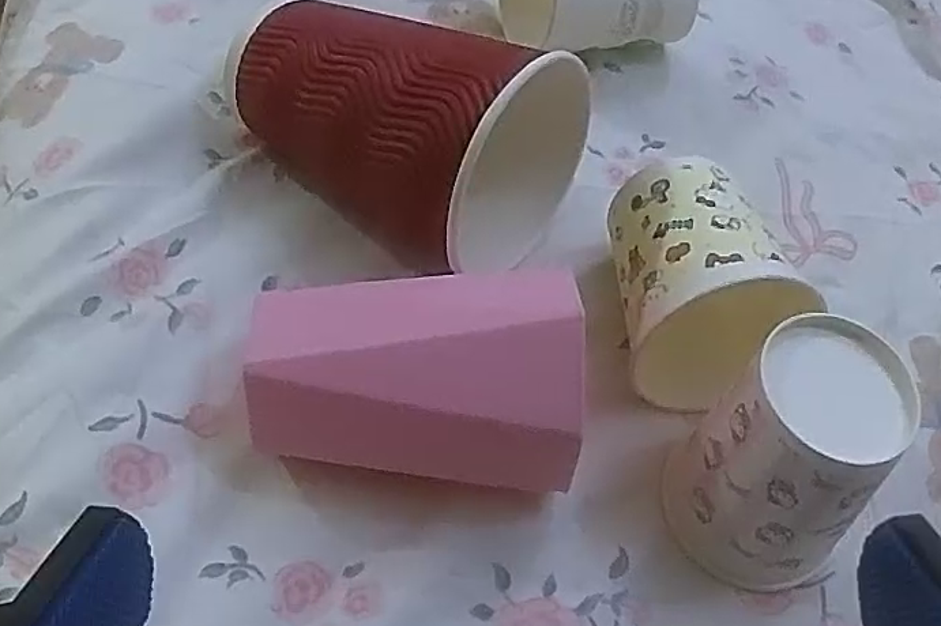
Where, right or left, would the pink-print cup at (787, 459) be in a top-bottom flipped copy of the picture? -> Right.
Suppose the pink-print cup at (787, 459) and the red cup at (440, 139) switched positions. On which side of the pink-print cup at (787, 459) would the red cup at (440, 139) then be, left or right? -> Right.
